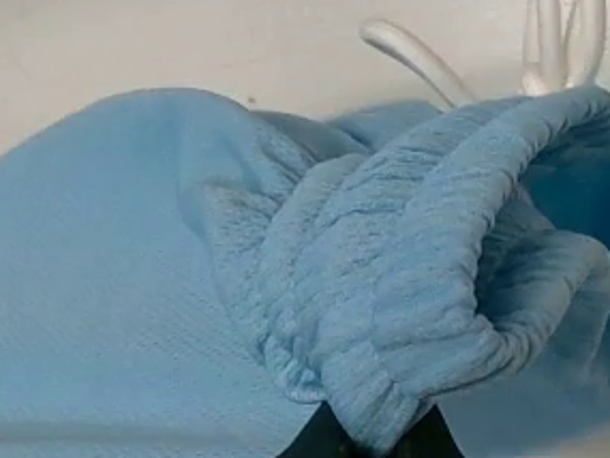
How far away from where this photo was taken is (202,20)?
1.659 feet

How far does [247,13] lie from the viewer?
1.600 ft

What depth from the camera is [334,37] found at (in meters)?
0.456

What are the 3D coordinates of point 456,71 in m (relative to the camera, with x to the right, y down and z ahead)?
(0.076, -0.078, 0.418)

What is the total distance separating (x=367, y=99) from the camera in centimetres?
44.8

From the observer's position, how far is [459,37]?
1.366 ft

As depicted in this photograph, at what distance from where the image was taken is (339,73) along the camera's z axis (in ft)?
1.495

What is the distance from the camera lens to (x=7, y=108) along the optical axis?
60.4cm

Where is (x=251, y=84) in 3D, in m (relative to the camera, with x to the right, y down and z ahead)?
(-0.029, -0.081, 0.489)

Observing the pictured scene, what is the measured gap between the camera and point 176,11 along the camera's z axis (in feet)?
1.691

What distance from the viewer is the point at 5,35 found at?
60.1 cm
